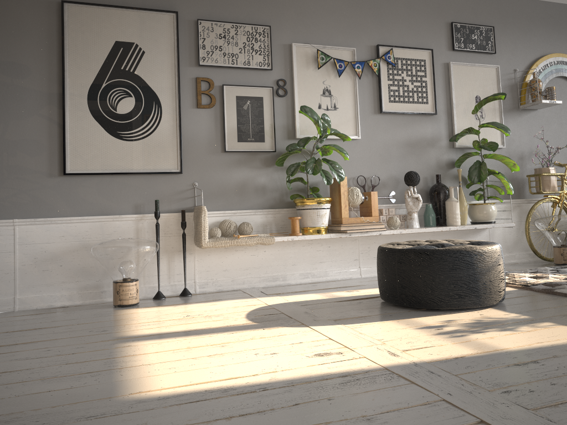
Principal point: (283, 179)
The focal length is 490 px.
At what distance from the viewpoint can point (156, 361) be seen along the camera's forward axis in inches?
76.6

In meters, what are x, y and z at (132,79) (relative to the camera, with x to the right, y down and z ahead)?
(-1.10, -0.73, 3.57)

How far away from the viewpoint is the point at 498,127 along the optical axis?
4.23 m

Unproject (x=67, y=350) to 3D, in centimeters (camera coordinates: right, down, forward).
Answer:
(-95, 76, 216)

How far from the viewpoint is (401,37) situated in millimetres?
4413

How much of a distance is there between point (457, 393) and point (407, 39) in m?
3.57

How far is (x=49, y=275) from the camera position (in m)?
3.31

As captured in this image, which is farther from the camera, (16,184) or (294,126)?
(294,126)

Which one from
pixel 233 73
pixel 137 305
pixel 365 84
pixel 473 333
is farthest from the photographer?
pixel 365 84

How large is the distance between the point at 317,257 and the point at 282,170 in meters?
0.76

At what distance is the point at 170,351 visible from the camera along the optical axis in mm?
2081

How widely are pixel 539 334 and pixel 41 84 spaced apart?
333 centimetres

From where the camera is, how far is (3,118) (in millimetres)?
3292

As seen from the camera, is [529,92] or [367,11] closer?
[367,11]

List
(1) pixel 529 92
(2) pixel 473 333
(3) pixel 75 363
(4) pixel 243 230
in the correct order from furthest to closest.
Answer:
(1) pixel 529 92
(4) pixel 243 230
(2) pixel 473 333
(3) pixel 75 363

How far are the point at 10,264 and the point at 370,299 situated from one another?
236 cm

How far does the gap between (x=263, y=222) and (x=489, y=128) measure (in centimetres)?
240

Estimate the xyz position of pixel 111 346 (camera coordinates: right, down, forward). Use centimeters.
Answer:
(-78, 75, 221)

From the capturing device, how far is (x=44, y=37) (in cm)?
342

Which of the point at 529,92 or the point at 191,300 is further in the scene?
the point at 529,92

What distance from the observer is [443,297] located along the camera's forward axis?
2.61m

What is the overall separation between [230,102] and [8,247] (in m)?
1.85

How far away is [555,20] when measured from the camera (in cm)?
507
